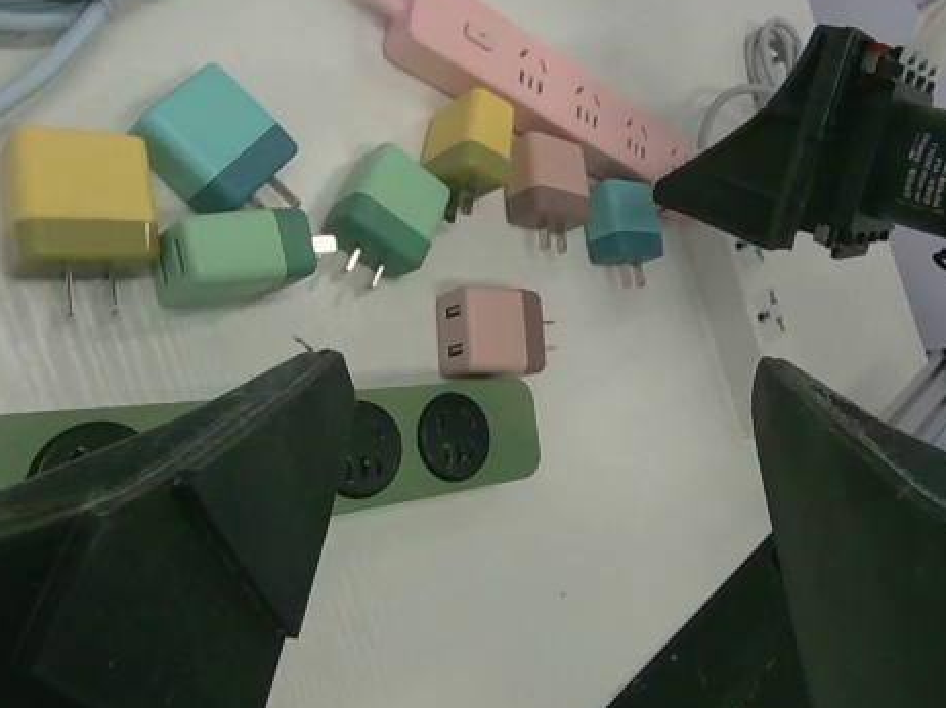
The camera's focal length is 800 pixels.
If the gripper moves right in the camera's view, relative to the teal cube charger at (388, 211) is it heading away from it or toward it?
Away from it.
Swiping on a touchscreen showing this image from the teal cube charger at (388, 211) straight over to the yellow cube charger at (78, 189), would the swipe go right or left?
Left.
